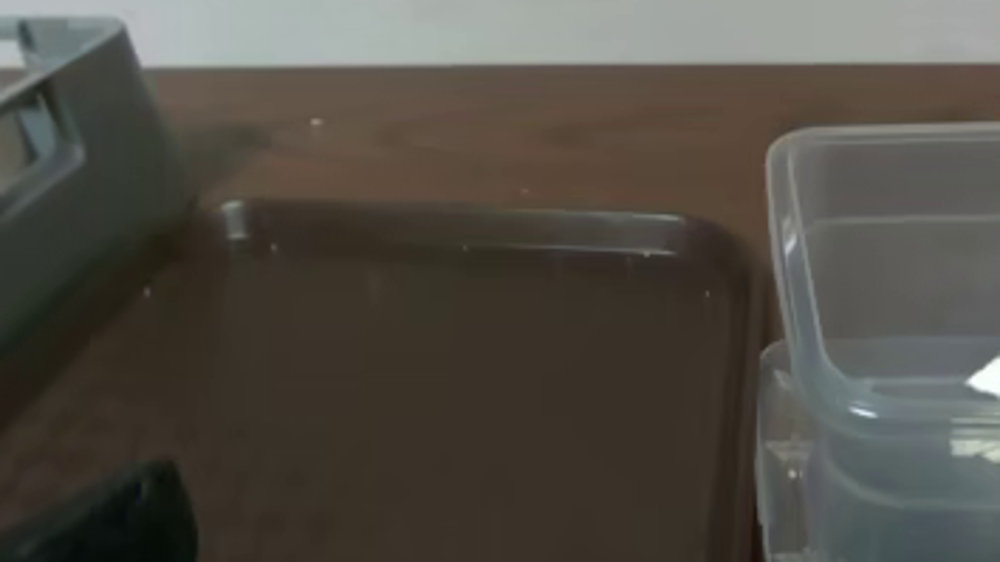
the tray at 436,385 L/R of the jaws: left
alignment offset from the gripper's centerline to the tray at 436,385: left by 7 centimetres / down by 14 centimetres
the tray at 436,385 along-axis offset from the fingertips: 22 centimetres
